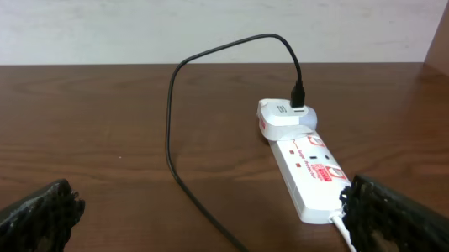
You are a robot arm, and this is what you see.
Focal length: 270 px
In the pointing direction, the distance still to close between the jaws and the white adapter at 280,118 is 9 inches.
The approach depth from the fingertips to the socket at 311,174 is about 6 inches.
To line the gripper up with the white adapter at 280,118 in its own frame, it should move 4 inches right and 3 inches down.
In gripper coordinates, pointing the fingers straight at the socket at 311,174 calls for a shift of 4 inches right and 5 inches down.
